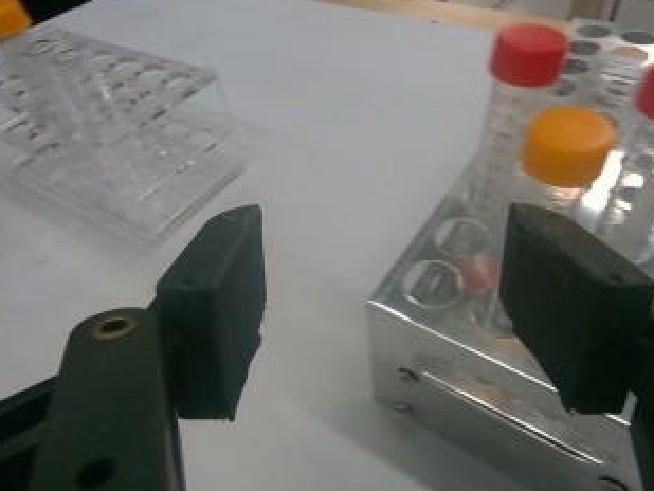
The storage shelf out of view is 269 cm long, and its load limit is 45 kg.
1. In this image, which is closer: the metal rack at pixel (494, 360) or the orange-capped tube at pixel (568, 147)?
The orange-capped tube.
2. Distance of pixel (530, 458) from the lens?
About 15.5 cm.
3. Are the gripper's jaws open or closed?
The gripper's jaws are open.
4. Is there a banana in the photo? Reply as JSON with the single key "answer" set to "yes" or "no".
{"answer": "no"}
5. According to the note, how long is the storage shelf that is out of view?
269 cm
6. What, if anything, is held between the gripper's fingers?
Nothing is held between the gripper's fingers.
